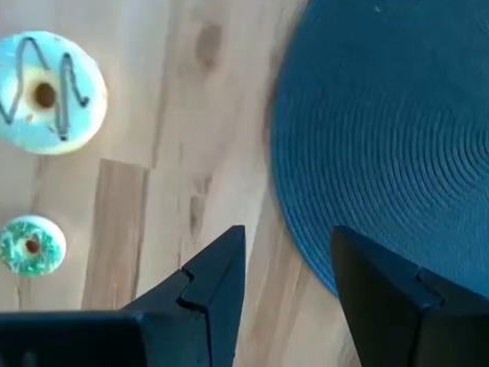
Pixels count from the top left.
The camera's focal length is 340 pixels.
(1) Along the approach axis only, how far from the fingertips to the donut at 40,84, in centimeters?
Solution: ~14.8 cm
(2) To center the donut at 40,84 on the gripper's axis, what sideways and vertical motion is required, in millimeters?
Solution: left 166 mm and up 36 mm
